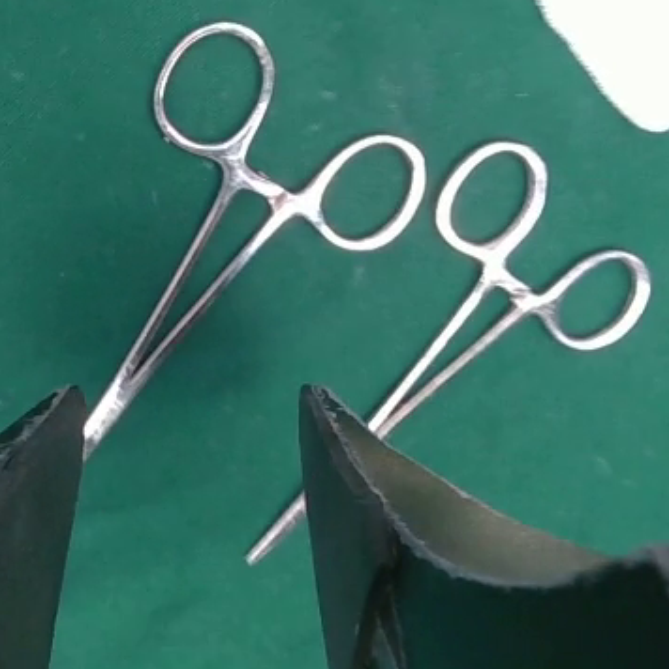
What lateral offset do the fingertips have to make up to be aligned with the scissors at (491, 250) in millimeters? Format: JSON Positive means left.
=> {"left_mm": -71}
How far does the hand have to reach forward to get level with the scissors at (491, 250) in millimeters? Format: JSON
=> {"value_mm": 42}
